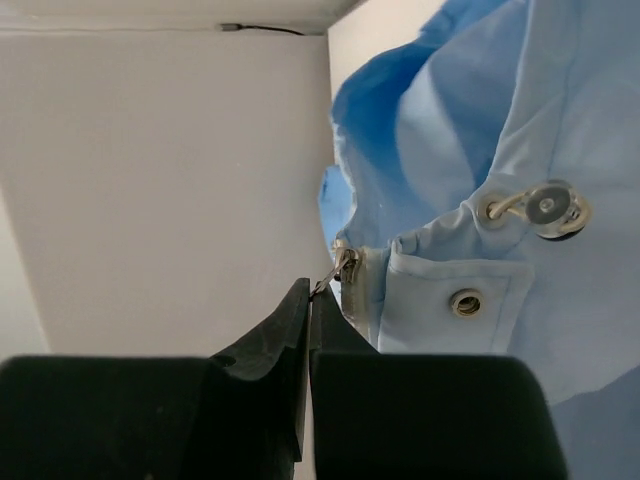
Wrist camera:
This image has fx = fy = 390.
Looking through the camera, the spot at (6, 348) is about 0.717 meters away.
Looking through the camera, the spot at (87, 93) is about 0.609 meters away.
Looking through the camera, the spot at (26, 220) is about 0.629 meters away.
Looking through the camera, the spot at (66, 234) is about 0.651 meters away.
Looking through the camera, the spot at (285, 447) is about 0.071 meters away.
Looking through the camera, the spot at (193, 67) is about 0.646 meters away.
